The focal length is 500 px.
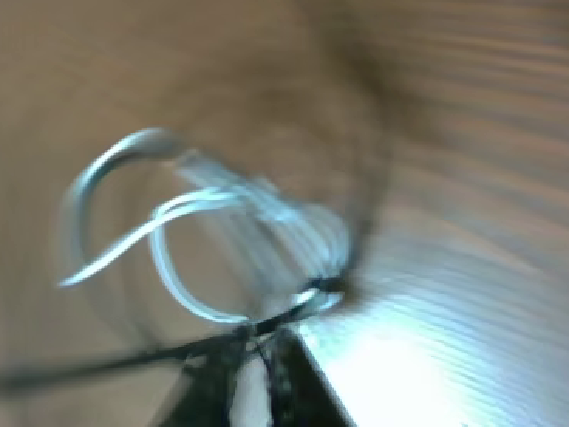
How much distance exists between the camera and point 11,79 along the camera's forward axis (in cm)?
36.0

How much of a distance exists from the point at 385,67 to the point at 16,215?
0.977ft

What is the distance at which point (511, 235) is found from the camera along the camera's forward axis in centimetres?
21.9

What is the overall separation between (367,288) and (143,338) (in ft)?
0.52

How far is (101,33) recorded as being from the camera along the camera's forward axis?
0.31 meters

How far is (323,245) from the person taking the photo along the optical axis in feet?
0.85

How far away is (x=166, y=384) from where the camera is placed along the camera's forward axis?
0.32 metres

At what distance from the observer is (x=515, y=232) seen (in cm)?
21.8

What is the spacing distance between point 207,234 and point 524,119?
0.559ft

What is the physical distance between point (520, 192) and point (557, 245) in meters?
0.03

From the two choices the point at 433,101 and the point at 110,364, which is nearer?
the point at 433,101

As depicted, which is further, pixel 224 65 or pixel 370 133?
pixel 224 65

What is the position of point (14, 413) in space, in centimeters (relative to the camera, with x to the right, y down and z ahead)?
(-22.3, 16.6, 39.9)

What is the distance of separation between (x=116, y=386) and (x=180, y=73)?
214 millimetres

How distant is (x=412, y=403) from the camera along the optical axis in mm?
246

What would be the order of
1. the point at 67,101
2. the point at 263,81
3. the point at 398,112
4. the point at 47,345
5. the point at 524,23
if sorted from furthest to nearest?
1. the point at 47,345
2. the point at 67,101
3. the point at 263,81
4. the point at 398,112
5. the point at 524,23

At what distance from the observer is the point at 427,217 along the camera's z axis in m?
0.23

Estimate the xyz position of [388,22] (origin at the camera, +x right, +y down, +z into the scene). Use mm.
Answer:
(47, -87, 232)

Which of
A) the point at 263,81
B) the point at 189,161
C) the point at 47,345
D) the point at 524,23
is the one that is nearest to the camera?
the point at 524,23

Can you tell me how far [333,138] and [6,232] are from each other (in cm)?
28.1

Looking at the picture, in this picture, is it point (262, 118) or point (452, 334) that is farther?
point (262, 118)

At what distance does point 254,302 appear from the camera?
281 millimetres

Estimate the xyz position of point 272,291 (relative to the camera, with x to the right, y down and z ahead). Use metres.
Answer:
(-0.007, 0.042, 0.275)
